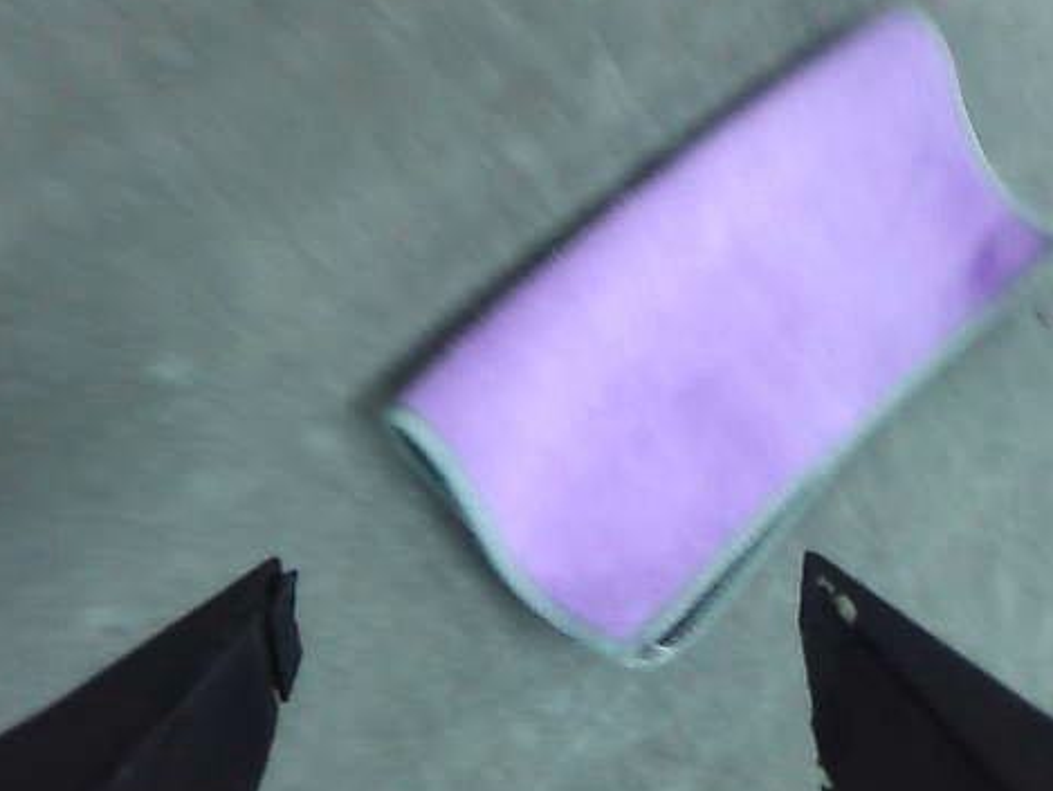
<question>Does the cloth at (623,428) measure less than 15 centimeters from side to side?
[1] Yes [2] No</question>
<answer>1</answer>
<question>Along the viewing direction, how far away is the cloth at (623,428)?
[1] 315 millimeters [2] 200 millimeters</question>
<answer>1</answer>
